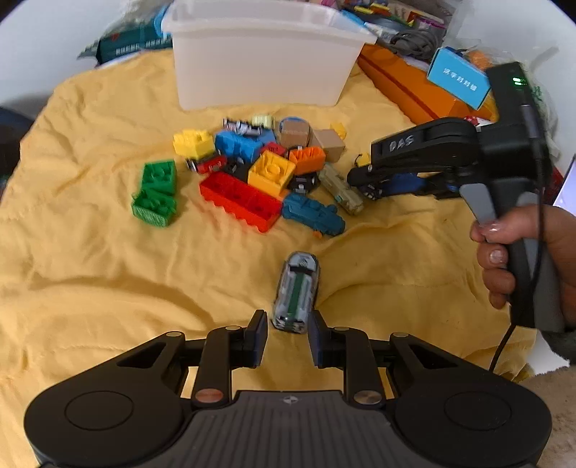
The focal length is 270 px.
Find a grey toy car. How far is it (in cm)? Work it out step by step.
Pixel: (297, 292)
Edges: (287, 331), (307, 252)
Span in pixels = √((307 - 287)² + (331 - 252)²) = 81 px
Actual span ≈ 6.1 cm
Depth = focal length · actual span / span in pixels = 270 · 6.1 / 81 = 20.3 cm
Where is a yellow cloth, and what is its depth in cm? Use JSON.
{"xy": [108, 281], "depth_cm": 17.3}
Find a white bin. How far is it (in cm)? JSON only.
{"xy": [263, 58], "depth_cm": 25.7}
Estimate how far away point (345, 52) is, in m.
0.268
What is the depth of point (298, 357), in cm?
17.5
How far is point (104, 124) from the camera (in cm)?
26.6
